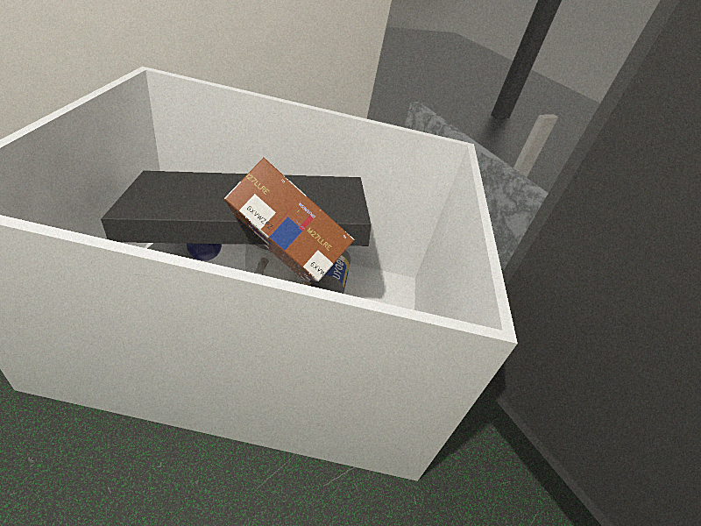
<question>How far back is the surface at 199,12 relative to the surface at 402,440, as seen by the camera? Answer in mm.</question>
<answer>The surface at 199,12 sits deeper in the scene than the surface at 402,440, by 318 millimetres.</answer>
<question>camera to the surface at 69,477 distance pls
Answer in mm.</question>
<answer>The scene depth at the surface at 69,477 is 349 millimetres.</answer>
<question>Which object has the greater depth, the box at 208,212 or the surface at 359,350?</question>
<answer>Of the box at 208,212 and the surface at 359,350, the one farther from the camera is the box at 208,212.</answer>
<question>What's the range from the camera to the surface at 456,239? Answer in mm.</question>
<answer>Relative to the camera, the surface at 456,239 sits at a depth of 430 millimetres.</answer>
